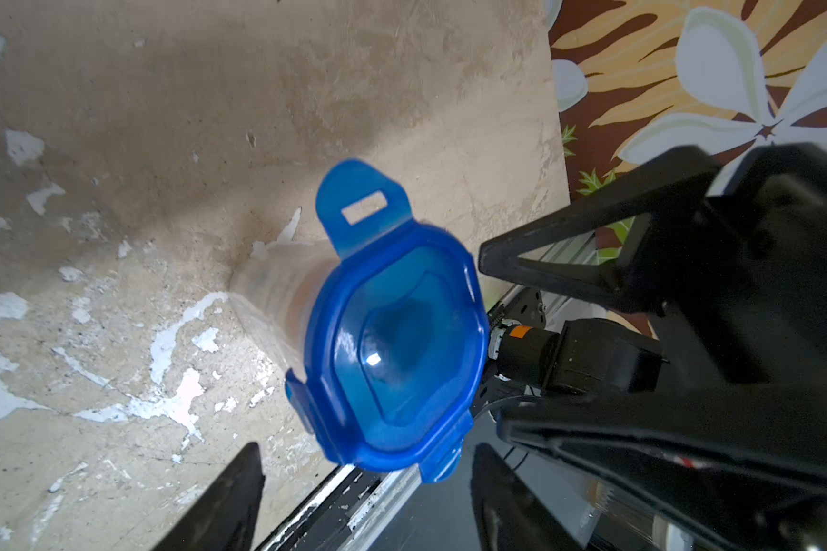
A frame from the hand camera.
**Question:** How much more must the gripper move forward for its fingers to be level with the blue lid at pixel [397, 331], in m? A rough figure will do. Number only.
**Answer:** 0.03

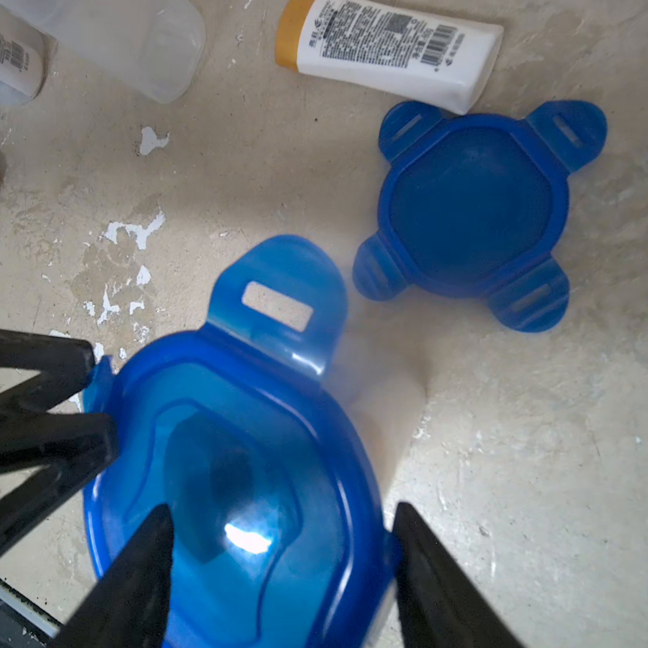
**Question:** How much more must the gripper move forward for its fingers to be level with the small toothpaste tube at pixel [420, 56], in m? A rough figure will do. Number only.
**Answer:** 0.16

